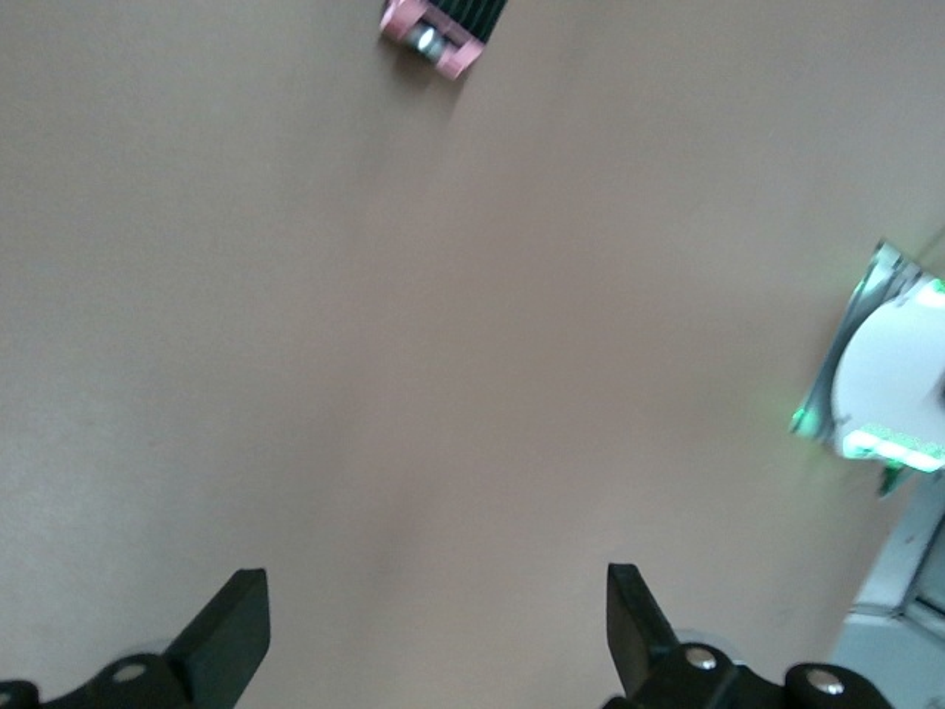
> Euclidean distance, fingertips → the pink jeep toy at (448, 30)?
I estimate 28.0 centimeters.
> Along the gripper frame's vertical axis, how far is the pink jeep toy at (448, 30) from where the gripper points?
Shift 22.8 centimeters up.
